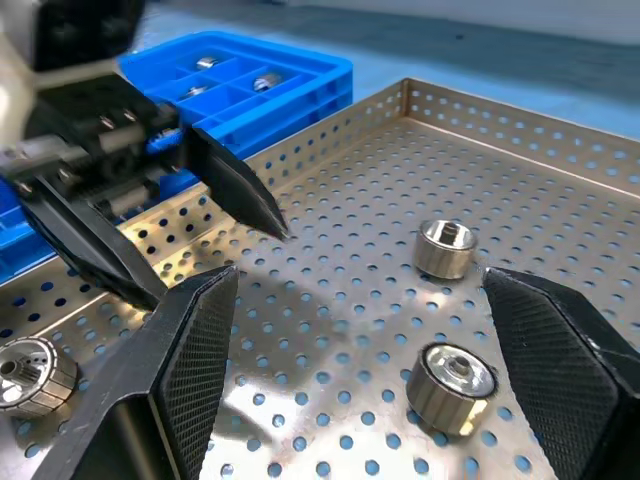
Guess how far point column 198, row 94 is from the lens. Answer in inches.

~14.9 in

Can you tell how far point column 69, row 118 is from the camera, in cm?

~14.5 cm

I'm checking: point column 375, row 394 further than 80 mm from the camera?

yes

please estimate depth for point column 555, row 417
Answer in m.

~0.071 m

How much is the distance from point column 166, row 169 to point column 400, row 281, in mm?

~149 mm

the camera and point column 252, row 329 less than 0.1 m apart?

no

